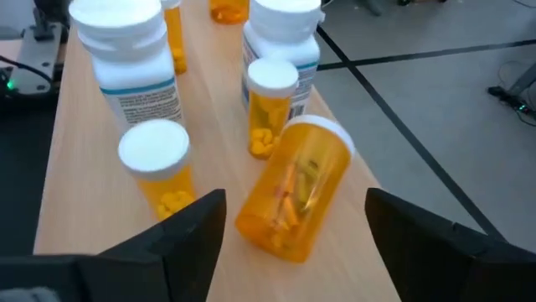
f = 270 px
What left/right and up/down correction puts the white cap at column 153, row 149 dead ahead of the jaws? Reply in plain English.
Roughly 5.4 centimetres left and 2.1 centimetres up.
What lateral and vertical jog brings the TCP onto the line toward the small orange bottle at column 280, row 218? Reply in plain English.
About 0.6 centimetres left and 1.4 centimetres down.
